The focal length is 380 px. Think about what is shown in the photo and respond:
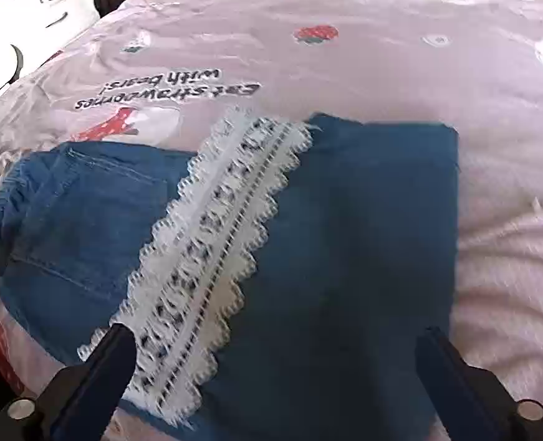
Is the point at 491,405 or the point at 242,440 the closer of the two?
the point at 491,405

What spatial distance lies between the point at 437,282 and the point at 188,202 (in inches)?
5.99

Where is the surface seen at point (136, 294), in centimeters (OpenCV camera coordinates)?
(-7.9, 4.3, 21.1)

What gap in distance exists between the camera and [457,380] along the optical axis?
8.3 cm

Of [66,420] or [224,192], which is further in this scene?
[224,192]

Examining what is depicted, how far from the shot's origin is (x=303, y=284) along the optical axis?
0.628ft

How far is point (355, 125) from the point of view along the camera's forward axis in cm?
25.5

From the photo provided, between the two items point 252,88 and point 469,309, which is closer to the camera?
point 469,309

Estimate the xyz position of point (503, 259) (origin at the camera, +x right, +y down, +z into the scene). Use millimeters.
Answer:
(124, 20, 178)

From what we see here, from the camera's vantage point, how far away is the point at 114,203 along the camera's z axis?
0.867 feet

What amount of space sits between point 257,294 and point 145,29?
1.942 feet

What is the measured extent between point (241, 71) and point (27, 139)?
0.990ft

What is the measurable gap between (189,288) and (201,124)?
0.625 ft

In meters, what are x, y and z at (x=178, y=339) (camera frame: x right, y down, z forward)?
(-0.048, 0.061, 0.187)

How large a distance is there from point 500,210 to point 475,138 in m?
0.08

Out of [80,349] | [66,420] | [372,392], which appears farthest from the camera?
[80,349]

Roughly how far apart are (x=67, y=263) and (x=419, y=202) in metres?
0.23

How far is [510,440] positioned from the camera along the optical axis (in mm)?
59

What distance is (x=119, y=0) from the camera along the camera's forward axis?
4.766 ft

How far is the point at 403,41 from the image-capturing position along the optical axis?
0.38 meters

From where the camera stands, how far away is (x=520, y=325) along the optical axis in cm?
15.2

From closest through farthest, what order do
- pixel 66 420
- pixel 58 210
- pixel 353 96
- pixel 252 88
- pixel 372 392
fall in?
pixel 66 420 → pixel 372 392 → pixel 58 210 → pixel 353 96 → pixel 252 88

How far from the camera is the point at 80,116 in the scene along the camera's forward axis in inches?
17.06
